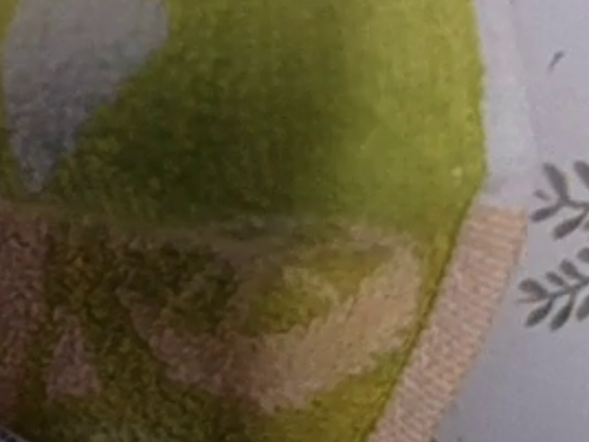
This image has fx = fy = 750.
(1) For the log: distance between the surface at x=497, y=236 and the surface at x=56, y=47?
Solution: 5.4 centimetres.
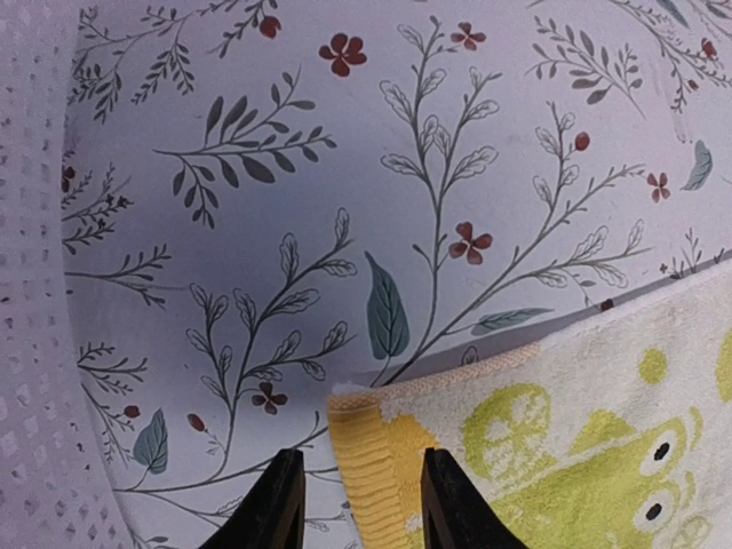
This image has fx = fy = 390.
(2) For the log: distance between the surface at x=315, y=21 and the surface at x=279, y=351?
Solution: 12.0 centimetres.
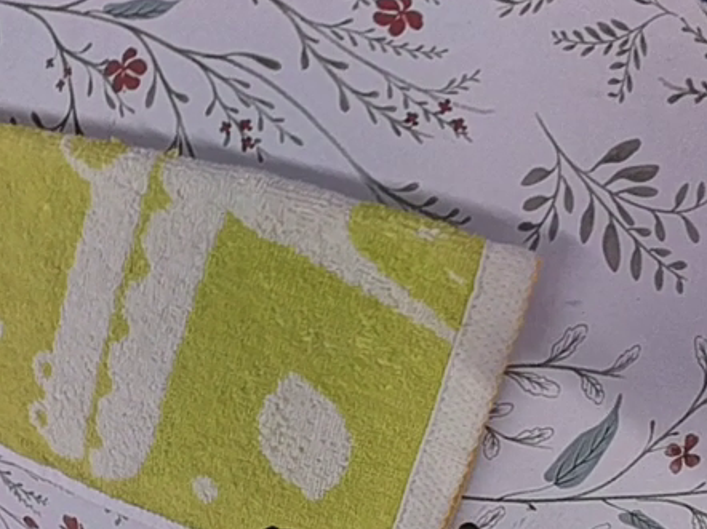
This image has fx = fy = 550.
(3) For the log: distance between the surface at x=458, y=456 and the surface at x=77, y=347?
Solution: 13.1 centimetres.
